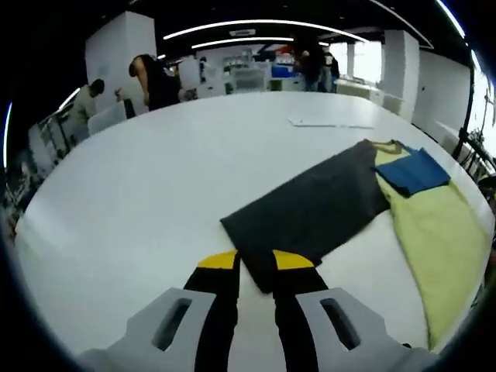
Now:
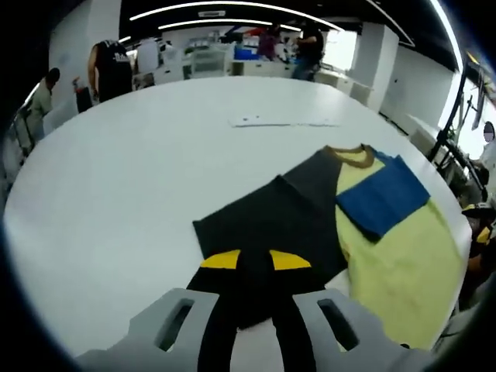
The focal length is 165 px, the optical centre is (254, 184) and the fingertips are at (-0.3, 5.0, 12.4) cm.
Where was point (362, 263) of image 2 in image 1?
[399, 207]
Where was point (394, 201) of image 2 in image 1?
[420, 175]
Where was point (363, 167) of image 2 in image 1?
[394, 153]
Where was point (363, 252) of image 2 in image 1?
[399, 201]
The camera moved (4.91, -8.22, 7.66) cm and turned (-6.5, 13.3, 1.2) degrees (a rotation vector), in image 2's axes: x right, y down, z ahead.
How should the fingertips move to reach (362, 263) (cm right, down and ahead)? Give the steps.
Match in image 1: (399, 207)
Lens distortion: too large to triangulate
Depth by eye: about 14.7 cm
Right of the camera: about 12.7 cm
Down from the camera: about 9.3 cm
Offset = (right, down, depth) - fingertips = (12.7, 9.3, 14.7) - (-0.3, 5.0, 12.4) = (13.0, 4.3, 2.3) cm
Between the fingers? no
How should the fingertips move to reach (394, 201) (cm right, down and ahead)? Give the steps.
Match in image 1: (420, 175)
Lens distortion: too large to triangulate
Depth by eye: about 21.0 cm
Right of the camera: about 24.3 cm
Down from the camera: about 2.9 cm
Offset = (right, down, depth) - fingertips = (24.3, 2.9, 21.0) - (-0.3, 5.0, 12.4) = (24.6, -2.1, 8.6) cm
Between the fingers? no
